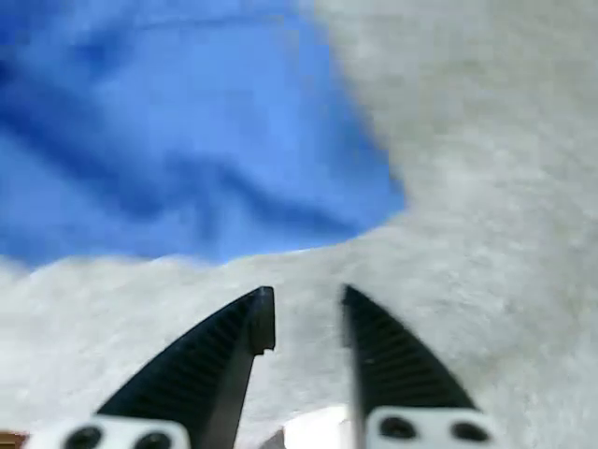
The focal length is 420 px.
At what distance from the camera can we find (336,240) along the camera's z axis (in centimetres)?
19.2

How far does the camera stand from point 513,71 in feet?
0.519

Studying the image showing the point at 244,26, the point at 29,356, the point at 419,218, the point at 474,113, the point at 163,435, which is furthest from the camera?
the point at 29,356

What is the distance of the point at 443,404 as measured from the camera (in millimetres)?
81

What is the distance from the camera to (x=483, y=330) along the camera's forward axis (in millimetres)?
235

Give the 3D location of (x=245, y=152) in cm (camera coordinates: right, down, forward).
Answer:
(-1.7, -2.7, 16.8)

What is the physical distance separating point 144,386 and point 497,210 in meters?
0.167

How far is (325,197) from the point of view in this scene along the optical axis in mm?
182

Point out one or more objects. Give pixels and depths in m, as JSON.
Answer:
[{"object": "rumpled blue shirt", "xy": [188, 131], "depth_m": 0.161}]

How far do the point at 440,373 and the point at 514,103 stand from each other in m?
0.121

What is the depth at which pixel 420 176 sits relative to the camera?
0.181 m

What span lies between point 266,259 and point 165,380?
11.5 cm

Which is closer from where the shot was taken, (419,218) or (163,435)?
(163,435)

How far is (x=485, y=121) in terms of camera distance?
0.553 ft

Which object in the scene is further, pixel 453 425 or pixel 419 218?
pixel 419 218

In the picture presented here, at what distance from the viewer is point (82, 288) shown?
0.207m

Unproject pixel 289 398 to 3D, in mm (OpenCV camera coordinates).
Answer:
(0, 106, 253)

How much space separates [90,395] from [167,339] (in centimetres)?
6.8
